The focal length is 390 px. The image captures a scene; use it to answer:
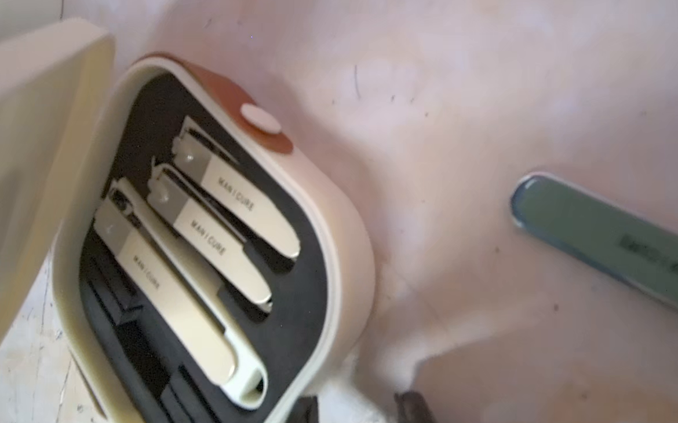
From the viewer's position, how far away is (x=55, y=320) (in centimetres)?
19.4

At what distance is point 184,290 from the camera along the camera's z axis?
4.66 inches

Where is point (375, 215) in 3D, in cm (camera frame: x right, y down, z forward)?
(1.0, 0.1, 10.6)

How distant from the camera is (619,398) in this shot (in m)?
0.08

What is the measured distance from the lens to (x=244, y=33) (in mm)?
128

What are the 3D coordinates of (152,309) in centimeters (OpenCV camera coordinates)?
(-6.0, 2.9, 12.7)

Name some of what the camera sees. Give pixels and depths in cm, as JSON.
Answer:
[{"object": "green-handled clipper", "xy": [637, 262], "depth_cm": 7.3}, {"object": "open cream case", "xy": [345, 257], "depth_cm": 9.6}, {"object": "black insert", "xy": [154, 388], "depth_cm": 12.9}]

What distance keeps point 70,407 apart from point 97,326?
7.8cm

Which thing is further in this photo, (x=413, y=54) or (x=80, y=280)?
(x=80, y=280)

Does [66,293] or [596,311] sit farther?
[66,293]

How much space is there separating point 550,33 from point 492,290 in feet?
0.18

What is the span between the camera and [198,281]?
0.12m

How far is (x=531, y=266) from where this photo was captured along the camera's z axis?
0.286ft

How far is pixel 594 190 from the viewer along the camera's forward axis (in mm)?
80

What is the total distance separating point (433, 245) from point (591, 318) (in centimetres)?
3.7

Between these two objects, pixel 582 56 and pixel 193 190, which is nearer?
pixel 582 56

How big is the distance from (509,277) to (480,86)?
4.2 cm

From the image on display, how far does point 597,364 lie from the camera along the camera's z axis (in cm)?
8.1
